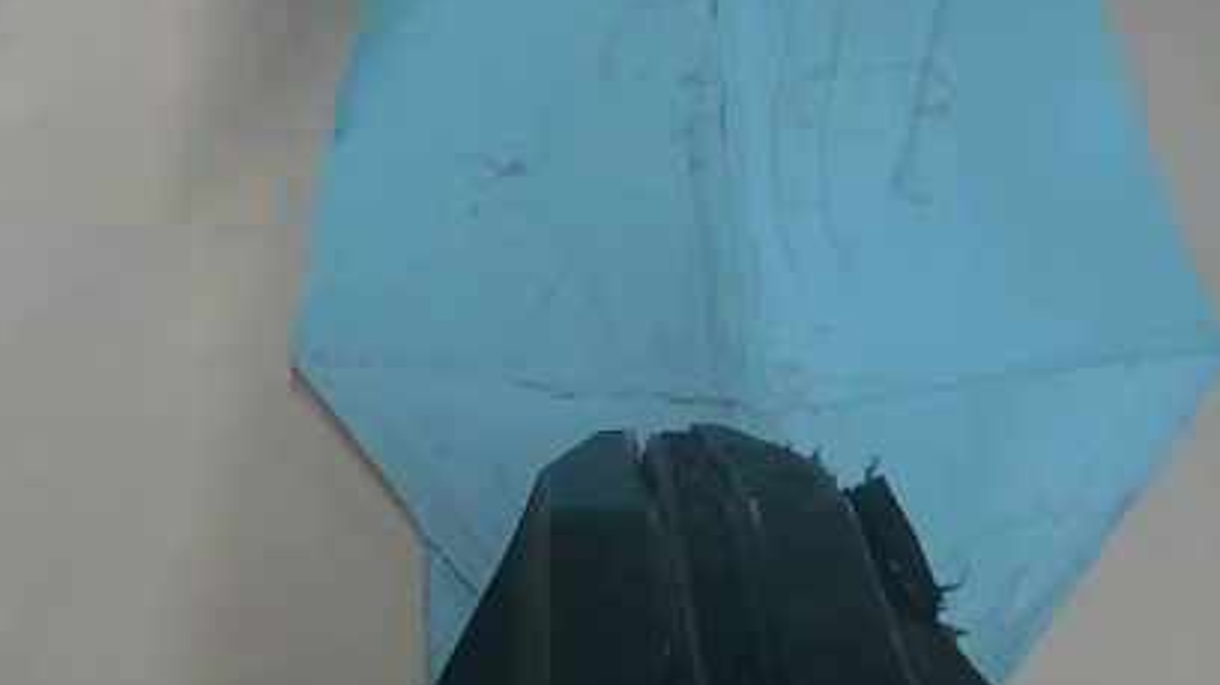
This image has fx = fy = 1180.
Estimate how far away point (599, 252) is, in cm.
11.0
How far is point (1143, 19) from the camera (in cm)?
12.5
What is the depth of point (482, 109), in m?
0.122
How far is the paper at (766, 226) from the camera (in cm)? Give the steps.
True size ≈ 8.4 cm
Edge pixels: (320, 191), (1187, 259)
Size in pixels = √((1187 − 320)² + (259 − 191)²) = 870 px
Distance from the camera = focal length × true size / size in pixels = 1180 × 8.4 / 870 = 11.4 cm
